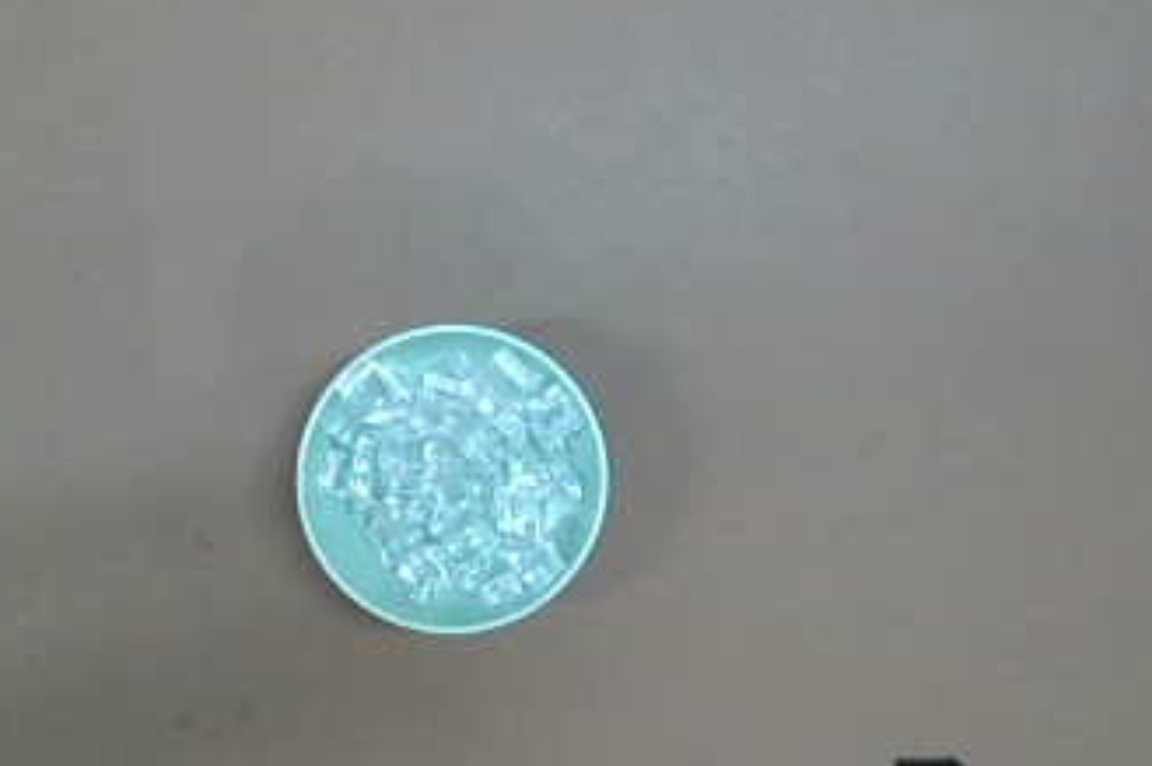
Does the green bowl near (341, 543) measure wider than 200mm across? no
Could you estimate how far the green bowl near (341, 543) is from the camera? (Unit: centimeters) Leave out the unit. 59.6
